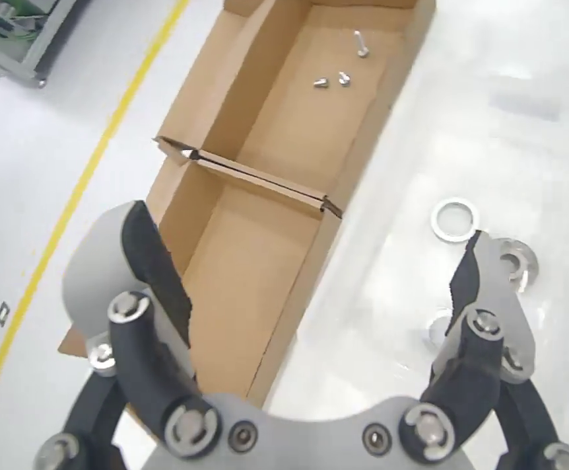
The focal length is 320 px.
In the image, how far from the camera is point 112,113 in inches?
76.22

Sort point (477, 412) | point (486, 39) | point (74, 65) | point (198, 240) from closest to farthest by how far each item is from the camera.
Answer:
point (477, 412)
point (486, 39)
point (198, 240)
point (74, 65)

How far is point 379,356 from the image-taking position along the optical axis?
1.113ft

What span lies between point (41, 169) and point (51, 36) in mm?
1111

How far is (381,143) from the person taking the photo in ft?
1.277

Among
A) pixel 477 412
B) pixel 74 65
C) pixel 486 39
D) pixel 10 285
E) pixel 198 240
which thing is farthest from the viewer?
pixel 74 65

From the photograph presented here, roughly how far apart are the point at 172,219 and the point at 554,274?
1.509 ft

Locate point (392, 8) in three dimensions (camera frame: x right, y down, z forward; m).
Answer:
(0.156, -0.329, 0.422)

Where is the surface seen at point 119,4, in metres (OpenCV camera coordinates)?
(-1.224, -1.689, 2.234)

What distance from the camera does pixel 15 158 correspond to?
7.675 feet

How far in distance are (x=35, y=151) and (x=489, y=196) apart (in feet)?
9.206

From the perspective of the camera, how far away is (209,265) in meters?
0.474

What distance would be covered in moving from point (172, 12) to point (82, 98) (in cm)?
84.1

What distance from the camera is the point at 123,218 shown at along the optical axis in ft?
0.318

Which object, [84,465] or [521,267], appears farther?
[521,267]

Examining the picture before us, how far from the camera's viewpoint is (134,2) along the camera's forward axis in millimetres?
2144

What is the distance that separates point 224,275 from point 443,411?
0.409 m

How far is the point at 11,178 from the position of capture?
2.304m

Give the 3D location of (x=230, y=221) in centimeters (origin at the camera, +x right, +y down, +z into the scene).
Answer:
(-7.9, -2.1, 47.4)

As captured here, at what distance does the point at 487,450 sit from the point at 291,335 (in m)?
0.222

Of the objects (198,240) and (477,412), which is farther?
(198,240)

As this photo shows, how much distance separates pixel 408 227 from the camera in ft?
1.160

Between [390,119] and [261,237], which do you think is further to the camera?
[261,237]
